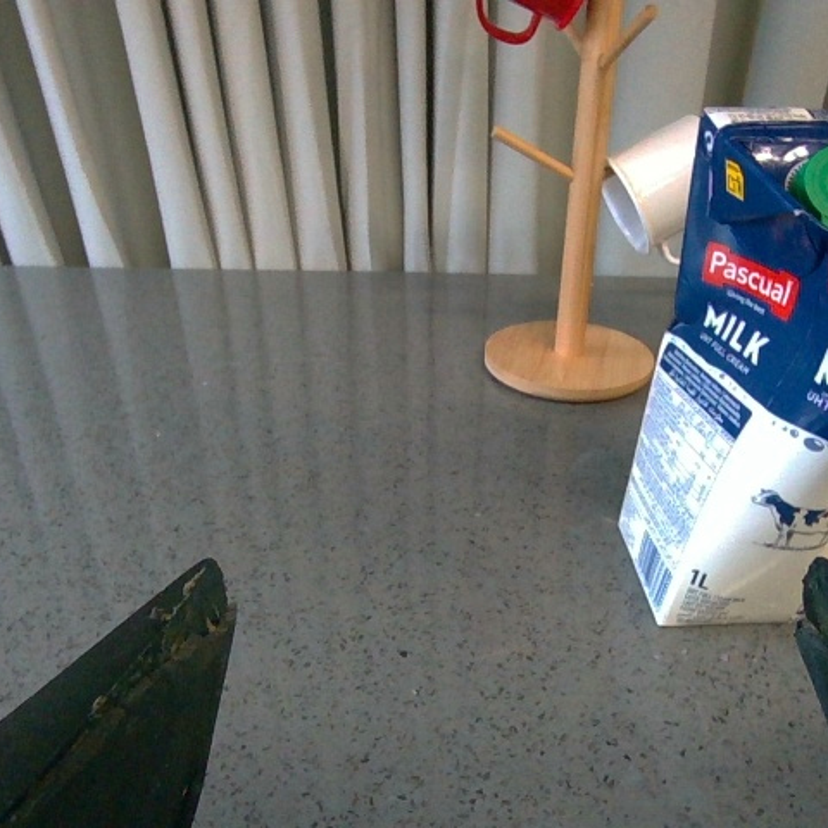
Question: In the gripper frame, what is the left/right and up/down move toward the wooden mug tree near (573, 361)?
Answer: 3.5 inches right; 5.8 inches down

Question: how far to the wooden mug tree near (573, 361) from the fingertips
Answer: 16.8 inches

